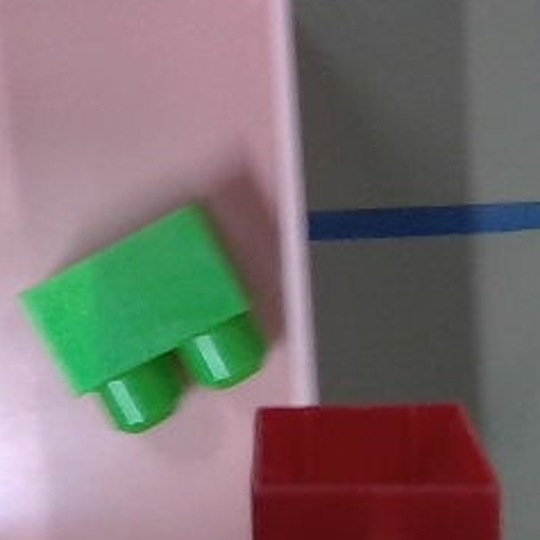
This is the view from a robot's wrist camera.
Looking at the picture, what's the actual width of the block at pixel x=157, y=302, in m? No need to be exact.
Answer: 0.06 meters or so.
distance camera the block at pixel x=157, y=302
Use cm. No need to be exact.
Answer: Around 32 centimeters.
